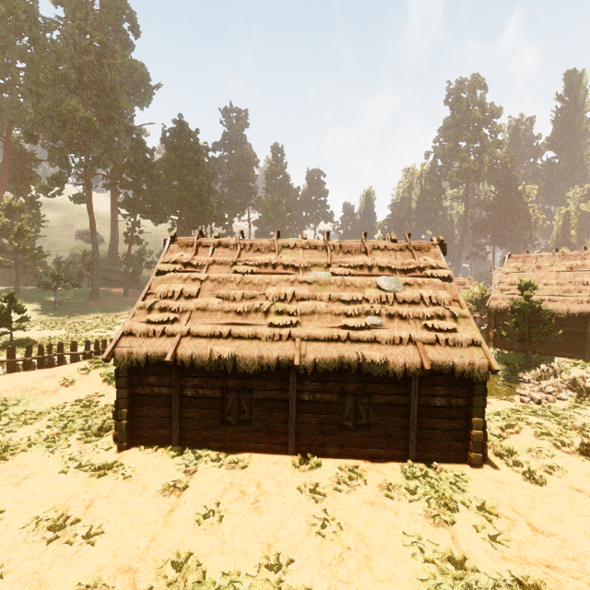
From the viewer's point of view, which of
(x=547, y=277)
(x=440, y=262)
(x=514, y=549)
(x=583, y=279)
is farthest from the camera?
(x=547, y=277)

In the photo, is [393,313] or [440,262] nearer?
[393,313]

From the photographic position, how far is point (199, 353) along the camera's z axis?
966cm

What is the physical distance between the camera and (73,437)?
1066 centimetres

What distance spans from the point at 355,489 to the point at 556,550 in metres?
4.33

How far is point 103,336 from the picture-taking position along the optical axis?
75.2 feet

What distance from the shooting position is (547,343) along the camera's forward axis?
2183cm

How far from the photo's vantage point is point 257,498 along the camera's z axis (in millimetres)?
7836

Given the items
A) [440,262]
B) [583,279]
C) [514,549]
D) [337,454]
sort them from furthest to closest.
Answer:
[583,279]
[440,262]
[337,454]
[514,549]

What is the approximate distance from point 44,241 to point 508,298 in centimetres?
8821

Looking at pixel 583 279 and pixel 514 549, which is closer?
pixel 514 549

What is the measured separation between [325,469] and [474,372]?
5.55m

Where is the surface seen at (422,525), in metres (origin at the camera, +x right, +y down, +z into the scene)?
(3.05, 5.52, 7.05)

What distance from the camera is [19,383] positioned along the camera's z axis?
1351cm

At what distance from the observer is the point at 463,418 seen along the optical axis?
977 centimetres

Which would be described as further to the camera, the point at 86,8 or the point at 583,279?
the point at 86,8

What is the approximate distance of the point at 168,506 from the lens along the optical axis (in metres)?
7.48

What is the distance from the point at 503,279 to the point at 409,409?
2183 cm

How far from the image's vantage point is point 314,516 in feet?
23.7

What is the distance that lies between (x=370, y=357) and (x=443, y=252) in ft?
23.2

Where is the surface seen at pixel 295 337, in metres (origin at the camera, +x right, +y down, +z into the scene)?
(0.02, 1.44, 9.93)

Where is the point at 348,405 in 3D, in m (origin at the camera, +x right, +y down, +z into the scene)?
(1.77, 3.69, 9.88)

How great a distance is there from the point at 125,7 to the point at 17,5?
18.0m
